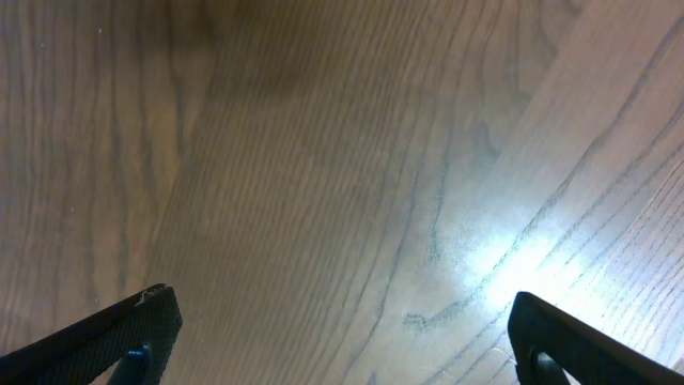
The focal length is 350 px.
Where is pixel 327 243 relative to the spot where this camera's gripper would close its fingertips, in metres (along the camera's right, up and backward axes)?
(-0.007, 0.000, -0.137)

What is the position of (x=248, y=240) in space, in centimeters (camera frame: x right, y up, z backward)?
(-6.1, -3.3, -23.5)

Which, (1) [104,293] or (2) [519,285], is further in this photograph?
(1) [104,293]

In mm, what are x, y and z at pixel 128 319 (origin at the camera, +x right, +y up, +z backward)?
(-46, -28, -75)

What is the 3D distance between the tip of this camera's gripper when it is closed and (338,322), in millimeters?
163

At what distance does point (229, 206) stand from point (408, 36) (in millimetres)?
153

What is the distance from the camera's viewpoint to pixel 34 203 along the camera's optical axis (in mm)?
238

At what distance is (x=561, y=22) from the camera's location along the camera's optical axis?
191 millimetres

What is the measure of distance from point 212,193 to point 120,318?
0.16 metres

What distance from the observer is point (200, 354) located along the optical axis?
0.26m

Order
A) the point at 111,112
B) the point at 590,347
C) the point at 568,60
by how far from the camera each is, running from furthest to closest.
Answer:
the point at 111,112, the point at 568,60, the point at 590,347

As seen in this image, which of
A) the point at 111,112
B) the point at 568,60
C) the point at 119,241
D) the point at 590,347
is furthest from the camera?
the point at 119,241

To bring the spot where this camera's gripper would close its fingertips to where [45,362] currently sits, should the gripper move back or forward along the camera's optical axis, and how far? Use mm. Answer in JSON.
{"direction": "back", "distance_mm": 39}

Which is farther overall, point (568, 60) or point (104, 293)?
point (104, 293)

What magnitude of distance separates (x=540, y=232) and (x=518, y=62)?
0.11 meters

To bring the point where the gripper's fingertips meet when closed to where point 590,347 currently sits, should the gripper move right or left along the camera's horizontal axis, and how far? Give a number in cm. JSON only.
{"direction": "right", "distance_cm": 4.8}

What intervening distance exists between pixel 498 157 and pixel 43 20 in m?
0.29

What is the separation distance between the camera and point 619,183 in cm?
21.1

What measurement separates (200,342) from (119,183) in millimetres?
129

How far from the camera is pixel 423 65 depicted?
201 millimetres

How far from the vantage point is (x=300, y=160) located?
0.718ft

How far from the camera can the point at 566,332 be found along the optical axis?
7.2 cm

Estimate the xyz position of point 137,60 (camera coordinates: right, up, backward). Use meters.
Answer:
(-0.123, 0.080, -0.209)

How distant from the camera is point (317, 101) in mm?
209

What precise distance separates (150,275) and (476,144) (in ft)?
0.78

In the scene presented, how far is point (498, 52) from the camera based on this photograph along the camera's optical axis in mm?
197
